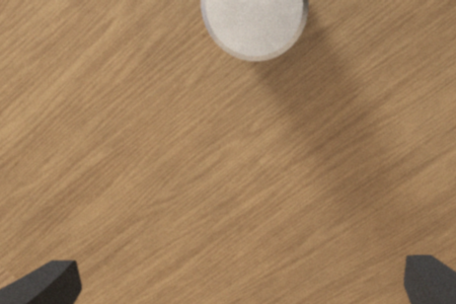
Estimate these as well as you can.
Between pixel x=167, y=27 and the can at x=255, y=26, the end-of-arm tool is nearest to the can at x=255, y=26.
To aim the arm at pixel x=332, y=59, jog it 6.0 centimeters to the right and 0.9 centimeters up.
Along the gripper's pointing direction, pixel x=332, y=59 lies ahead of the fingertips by 33.5 centimeters.
